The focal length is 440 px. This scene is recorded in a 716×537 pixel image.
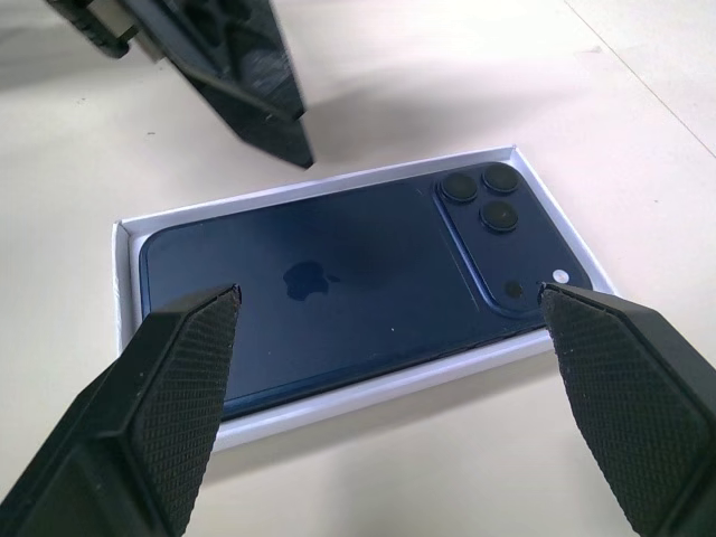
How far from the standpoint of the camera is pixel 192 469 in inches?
2.82

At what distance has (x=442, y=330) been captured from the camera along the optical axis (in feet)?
0.511

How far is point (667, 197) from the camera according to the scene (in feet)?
0.703

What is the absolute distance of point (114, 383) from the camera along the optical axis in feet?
0.204

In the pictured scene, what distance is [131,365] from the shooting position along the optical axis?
0.065m

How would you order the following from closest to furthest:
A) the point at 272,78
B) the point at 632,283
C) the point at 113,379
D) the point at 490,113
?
the point at 113,379 < the point at 272,78 < the point at 632,283 < the point at 490,113

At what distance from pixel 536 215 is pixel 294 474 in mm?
139

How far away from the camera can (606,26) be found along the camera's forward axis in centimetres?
30.1

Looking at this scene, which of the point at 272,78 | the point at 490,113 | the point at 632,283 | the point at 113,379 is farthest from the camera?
the point at 490,113

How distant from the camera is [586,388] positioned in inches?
3.22

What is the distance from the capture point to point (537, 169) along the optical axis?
220mm

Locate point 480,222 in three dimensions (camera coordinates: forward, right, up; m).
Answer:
(0.182, 0.053, 0.019)

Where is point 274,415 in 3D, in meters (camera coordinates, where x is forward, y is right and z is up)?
(0.143, -0.025, -0.048)

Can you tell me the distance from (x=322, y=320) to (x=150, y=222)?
3.30 inches

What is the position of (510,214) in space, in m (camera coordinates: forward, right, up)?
(0.183, 0.066, 0.022)

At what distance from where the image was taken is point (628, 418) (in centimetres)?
7.0

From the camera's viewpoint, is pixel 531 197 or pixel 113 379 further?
pixel 531 197

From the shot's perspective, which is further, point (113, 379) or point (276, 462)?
point (276, 462)

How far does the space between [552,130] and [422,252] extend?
0.126 meters

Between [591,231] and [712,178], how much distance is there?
8.4 cm

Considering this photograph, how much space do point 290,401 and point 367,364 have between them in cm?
2.8

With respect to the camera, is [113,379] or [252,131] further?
[252,131]
